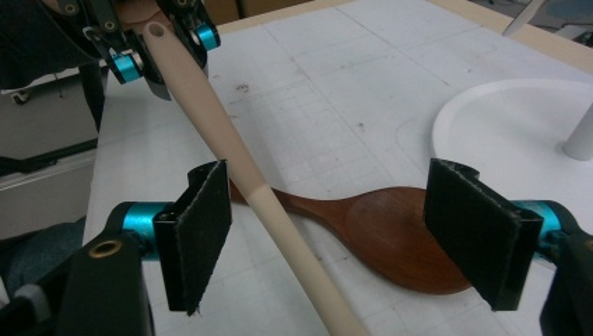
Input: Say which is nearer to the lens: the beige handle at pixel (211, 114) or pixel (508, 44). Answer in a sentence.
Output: The beige handle at pixel (211, 114) is nearer the lens.
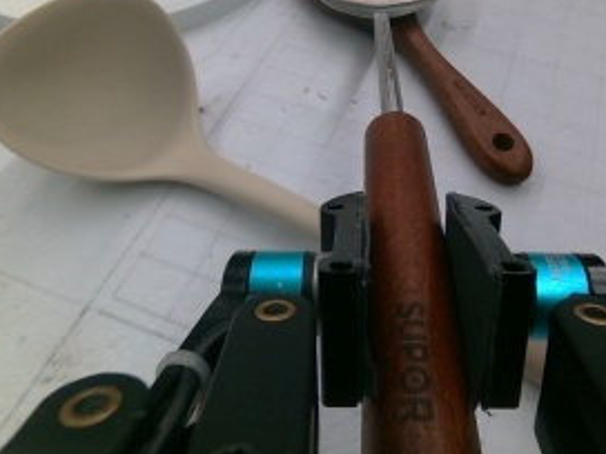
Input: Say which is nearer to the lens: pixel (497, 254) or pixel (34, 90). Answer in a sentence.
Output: Pixel (497, 254) is nearer the lens.
